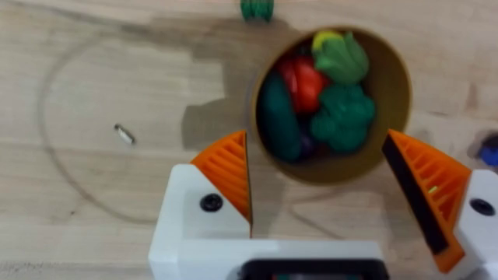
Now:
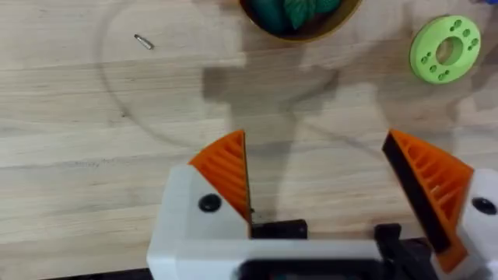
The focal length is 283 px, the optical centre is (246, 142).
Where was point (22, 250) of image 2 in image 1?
out of view
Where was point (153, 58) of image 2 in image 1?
[131, 153]
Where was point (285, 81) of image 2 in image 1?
[280, 202]
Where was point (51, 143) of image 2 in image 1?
out of view
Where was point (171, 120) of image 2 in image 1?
[134, 228]
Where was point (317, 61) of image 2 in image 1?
hidden
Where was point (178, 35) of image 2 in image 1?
[168, 133]
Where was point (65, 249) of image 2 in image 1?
out of view
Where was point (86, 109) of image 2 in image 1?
[25, 198]
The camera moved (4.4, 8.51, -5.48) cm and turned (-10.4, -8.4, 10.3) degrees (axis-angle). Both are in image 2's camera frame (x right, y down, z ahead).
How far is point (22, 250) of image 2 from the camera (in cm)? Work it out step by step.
Match in image 1: out of view, so can't triangulate
Estimated depth ≈ 46.1 cm
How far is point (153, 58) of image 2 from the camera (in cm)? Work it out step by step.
Match in image 1: (131, 153)
Lens distortion: small
Without the rotation = (131, 153) rotated by (10.4, 8.4, -10.3) degrees = (176, 118)
Parallax in y = 118 - 58 = 60 px
Pixels from centre = 118 - 142 = -24 px
Depth = (focal length × move down - pixels from centre × move ahead) / parallax = (283 × 8.51 - (-24) × (-5.48)) / 60 = (2408.33 - 131.52) / 60 = 2276.81 / 60 = 37.9 cm
